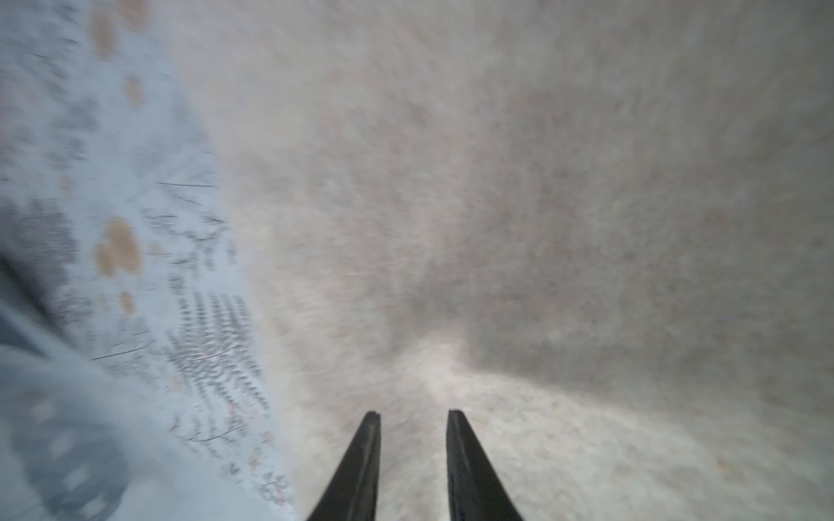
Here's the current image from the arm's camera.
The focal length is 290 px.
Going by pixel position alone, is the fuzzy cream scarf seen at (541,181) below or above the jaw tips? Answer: above
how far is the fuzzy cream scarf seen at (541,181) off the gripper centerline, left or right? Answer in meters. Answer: 0.037 m to the right
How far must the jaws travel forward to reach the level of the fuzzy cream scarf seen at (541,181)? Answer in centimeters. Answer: 2.5 cm
